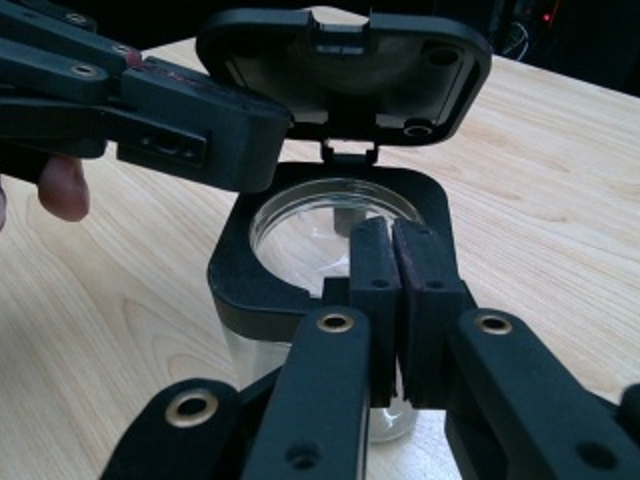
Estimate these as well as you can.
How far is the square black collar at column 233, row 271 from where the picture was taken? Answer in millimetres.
108
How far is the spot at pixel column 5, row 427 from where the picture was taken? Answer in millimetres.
181
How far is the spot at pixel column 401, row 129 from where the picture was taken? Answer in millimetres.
145
